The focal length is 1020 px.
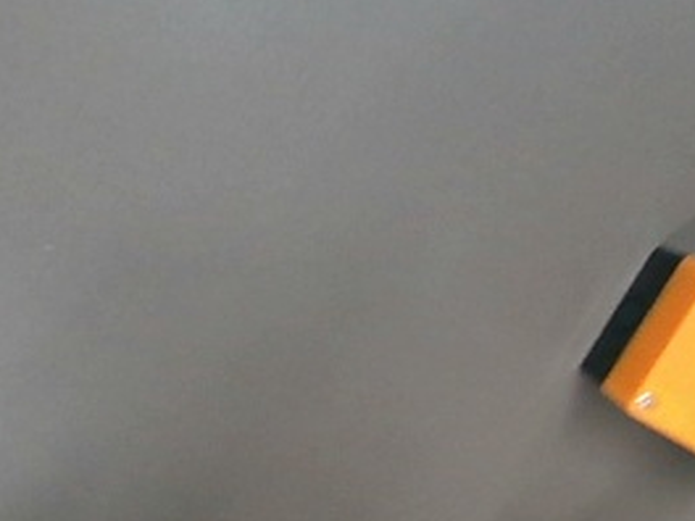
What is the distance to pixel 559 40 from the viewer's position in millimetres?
470

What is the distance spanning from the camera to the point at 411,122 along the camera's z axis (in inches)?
18.43

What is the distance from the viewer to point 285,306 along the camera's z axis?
1.560 feet

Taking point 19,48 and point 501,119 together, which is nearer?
point 19,48

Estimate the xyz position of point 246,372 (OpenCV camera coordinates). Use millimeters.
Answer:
(-48, 53, 478)

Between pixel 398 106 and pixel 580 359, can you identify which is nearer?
pixel 398 106

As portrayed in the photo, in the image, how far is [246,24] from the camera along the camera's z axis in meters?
0.45

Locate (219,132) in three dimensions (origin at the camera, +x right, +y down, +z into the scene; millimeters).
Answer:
(-58, -57, 458)

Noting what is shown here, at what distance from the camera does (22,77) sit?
443 mm

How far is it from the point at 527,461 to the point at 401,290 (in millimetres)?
107

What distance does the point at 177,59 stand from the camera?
45.0 centimetres

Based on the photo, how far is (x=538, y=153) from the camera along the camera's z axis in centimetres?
47.8

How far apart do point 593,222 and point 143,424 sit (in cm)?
23.2

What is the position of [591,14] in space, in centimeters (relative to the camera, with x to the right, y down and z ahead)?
(10.9, -11.1, 47.0)

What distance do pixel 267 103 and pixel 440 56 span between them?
81 mm

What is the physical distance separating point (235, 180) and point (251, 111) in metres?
0.03

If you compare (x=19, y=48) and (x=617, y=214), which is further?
(x=617, y=214)

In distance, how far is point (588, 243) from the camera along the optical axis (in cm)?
48.8

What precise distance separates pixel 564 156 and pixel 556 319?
3.04 inches

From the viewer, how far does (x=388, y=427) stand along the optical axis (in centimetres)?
49.1

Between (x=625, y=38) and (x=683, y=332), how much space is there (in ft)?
0.45
